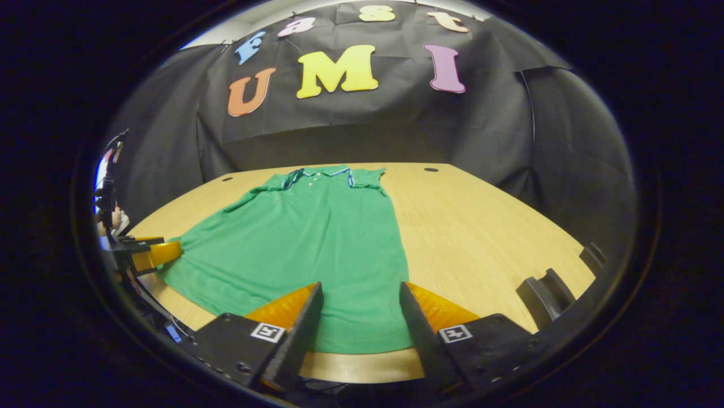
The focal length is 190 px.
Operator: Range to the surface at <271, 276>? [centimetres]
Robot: It's roughly 18cm from the lens.
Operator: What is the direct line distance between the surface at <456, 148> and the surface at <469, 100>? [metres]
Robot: 0.26m
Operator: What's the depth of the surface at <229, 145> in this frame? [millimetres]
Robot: 698mm or so.
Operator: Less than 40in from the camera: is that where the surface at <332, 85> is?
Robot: yes
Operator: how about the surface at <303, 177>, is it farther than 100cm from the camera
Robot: no
